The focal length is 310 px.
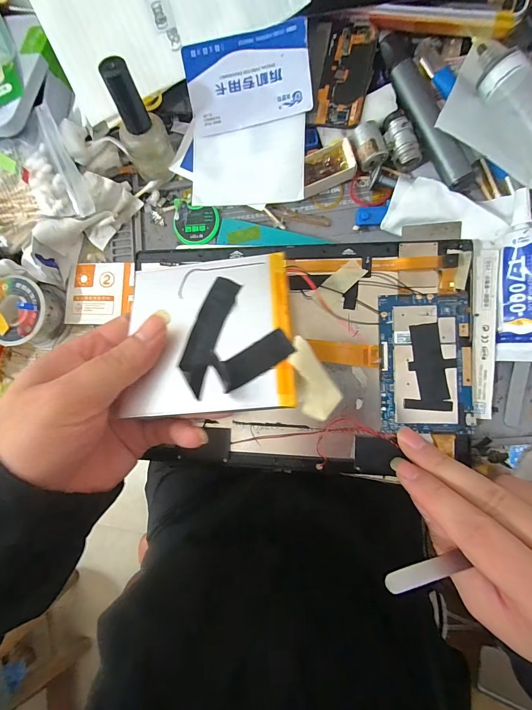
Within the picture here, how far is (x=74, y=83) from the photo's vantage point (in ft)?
0.738

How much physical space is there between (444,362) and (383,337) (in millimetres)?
41

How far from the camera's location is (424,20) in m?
0.210

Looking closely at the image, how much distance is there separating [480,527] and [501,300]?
0.145 metres

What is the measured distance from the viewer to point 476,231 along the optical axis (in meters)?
0.216

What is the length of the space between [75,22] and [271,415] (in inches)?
11.86

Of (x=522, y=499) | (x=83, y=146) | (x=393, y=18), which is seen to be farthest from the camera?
(x=83, y=146)

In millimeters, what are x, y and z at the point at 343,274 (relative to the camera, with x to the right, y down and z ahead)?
(54, -56, 215)

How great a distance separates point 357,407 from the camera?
21.6cm

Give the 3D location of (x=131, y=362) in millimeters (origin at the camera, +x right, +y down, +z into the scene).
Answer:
(-69, 4, 161)

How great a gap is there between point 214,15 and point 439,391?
0.295m

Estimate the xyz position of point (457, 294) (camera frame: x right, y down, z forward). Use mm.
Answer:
(126, -40, 207)

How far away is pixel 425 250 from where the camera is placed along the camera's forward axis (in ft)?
0.689

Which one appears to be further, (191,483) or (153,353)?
(191,483)

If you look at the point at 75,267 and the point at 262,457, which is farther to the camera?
the point at 75,267

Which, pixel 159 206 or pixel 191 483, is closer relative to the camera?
pixel 159 206

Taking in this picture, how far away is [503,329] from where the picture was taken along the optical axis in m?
0.212

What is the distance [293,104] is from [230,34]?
61 millimetres

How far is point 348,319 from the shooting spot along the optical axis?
21.8 centimetres

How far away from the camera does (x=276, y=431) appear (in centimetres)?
22.6

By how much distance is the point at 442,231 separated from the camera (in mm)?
221

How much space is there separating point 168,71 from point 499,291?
275 millimetres

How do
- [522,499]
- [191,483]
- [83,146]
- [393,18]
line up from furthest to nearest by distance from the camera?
[191,483] > [83,146] > [393,18] > [522,499]
